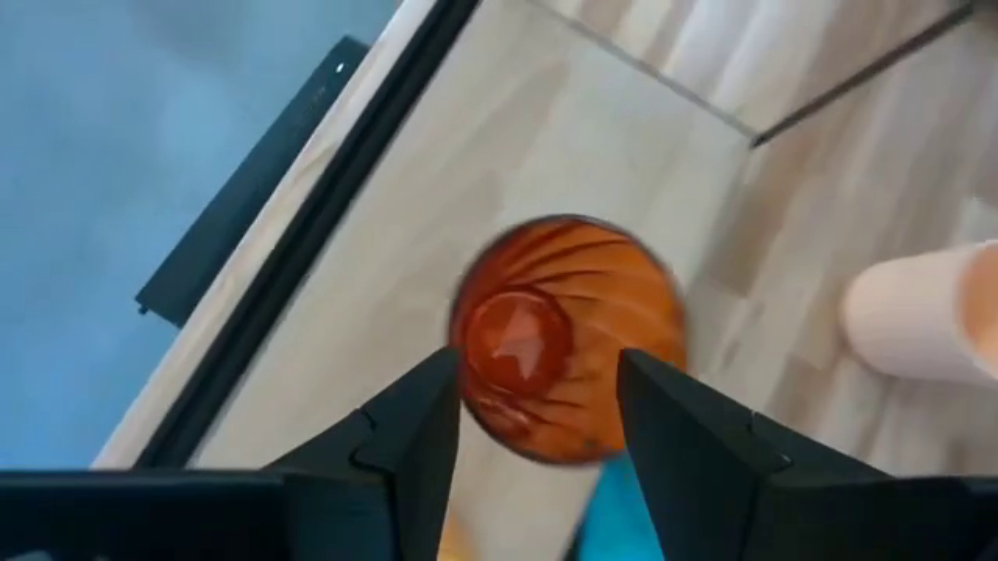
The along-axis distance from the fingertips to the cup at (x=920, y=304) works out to 18.4 cm.
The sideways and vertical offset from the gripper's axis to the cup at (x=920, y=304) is 24.2 cm right and 5.9 cm down.
